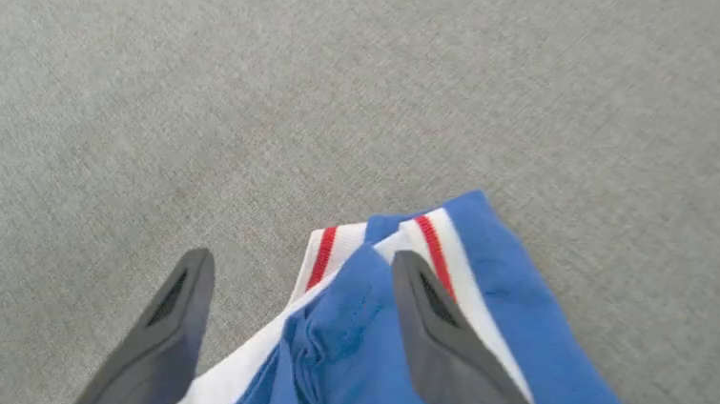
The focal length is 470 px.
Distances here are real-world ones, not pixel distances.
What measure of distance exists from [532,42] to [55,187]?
9.06 inches

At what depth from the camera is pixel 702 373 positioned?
167mm

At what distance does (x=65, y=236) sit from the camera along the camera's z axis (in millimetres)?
198

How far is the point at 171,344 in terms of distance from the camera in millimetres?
77

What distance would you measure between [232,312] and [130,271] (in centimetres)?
5.0

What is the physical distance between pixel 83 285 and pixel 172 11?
0.145 m

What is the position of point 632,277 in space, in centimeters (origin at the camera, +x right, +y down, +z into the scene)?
(9.6, 2.7, 17.9)

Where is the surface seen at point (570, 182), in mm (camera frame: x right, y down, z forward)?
(81, -8, 193)

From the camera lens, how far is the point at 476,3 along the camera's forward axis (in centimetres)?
23.1

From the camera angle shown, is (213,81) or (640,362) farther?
(213,81)

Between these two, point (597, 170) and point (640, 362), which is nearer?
point (640, 362)

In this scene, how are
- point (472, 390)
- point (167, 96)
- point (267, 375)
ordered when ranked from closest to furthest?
point (472, 390)
point (267, 375)
point (167, 96)

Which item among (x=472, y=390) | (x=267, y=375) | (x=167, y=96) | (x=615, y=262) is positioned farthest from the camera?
(x=167, y=96)

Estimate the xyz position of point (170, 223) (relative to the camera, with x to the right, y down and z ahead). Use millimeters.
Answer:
(-82, 9, 194)

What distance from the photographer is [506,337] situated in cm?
16.0

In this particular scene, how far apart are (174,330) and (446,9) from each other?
20.3 cm

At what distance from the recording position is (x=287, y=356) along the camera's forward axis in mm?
151

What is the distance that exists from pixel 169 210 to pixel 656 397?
0.632ft

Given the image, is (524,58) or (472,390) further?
(524,58)

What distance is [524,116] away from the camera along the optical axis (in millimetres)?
205

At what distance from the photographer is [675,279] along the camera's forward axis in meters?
0.179

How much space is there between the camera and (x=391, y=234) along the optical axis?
0.168 metres

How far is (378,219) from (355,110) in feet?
0.190
